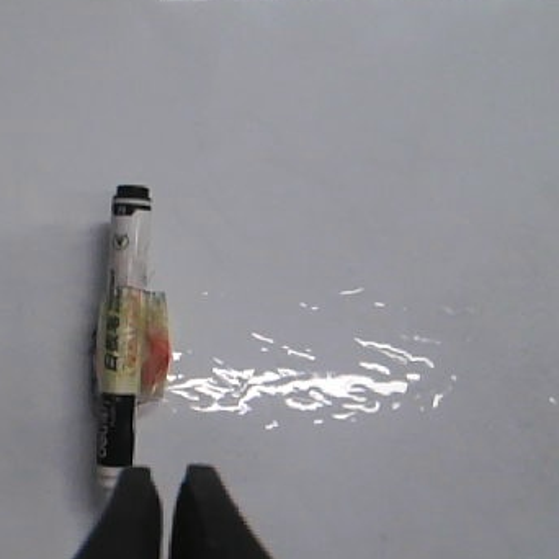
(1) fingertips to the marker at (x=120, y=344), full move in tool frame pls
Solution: 16 mm left, 50 mm down, 178 mm forward.
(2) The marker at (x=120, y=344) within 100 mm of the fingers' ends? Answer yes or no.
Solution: No.
